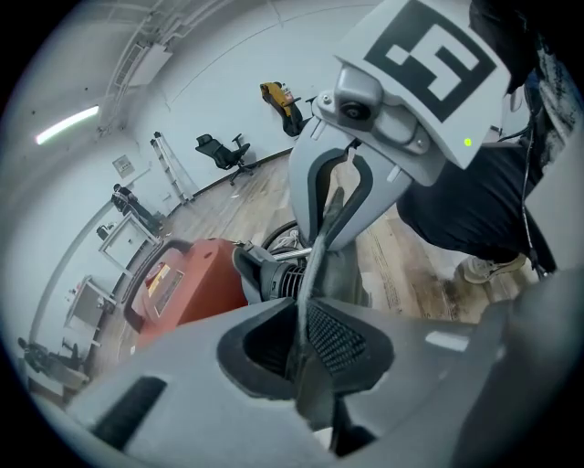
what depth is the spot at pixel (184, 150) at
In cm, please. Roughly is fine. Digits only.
244

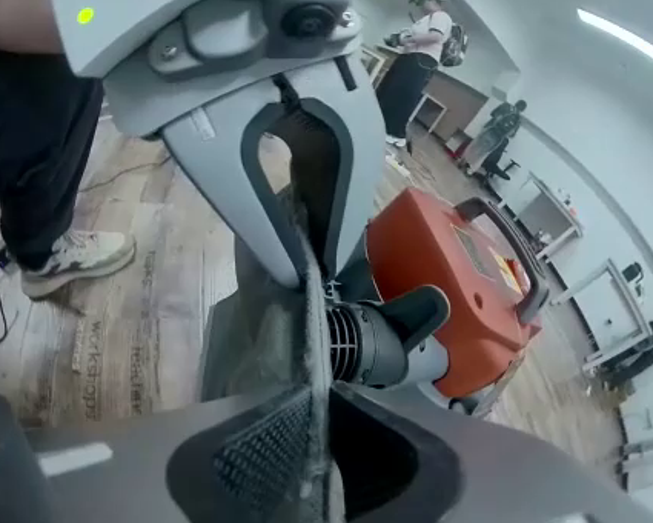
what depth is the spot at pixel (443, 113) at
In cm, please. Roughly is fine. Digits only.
429

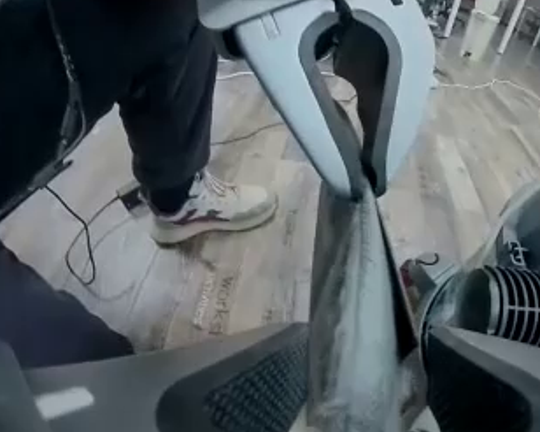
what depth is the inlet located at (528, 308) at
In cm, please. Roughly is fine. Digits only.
9

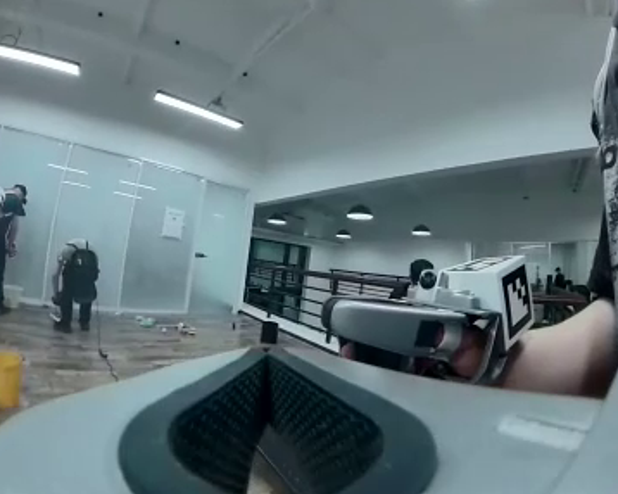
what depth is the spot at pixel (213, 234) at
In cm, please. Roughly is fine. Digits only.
434

